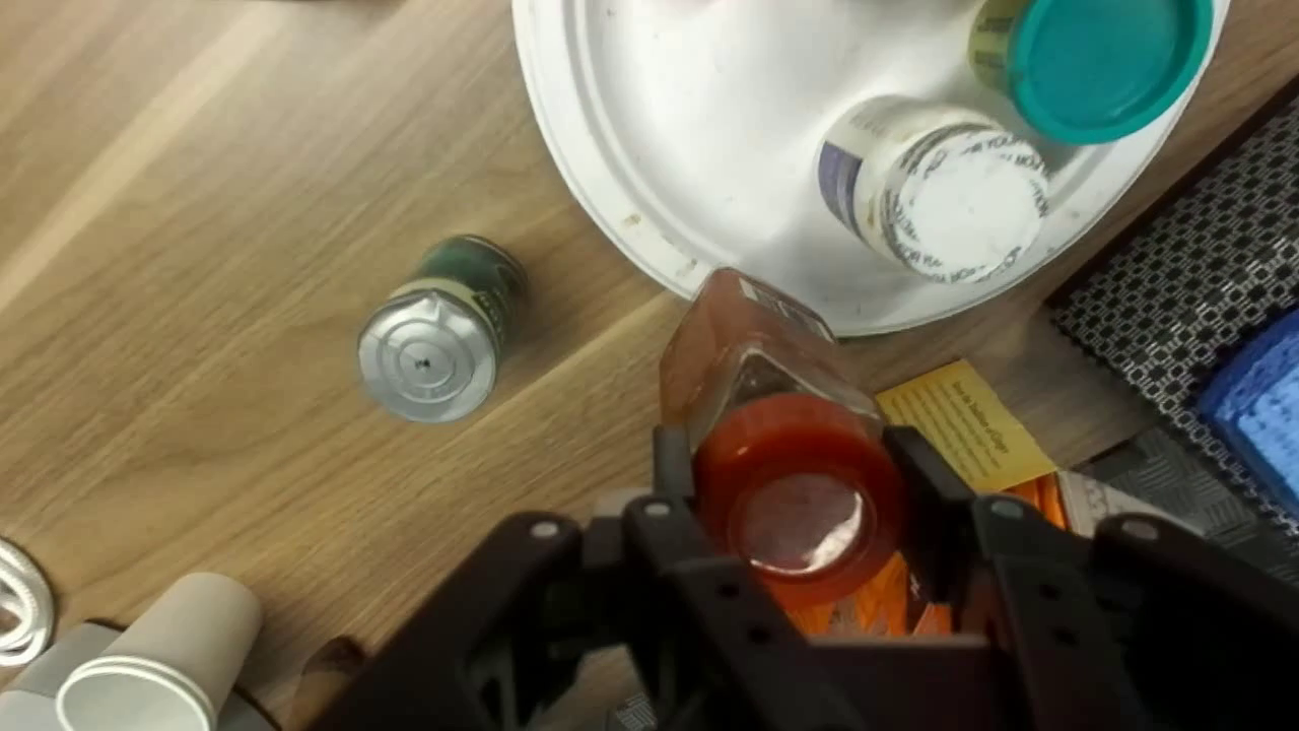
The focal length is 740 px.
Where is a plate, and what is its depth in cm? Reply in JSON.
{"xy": [692, 92], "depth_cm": 25.7}
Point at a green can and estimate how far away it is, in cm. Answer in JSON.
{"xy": [434, 336], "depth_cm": 23.0}
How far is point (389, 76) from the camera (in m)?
0.258
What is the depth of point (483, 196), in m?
0.276
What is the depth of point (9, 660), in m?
0.375
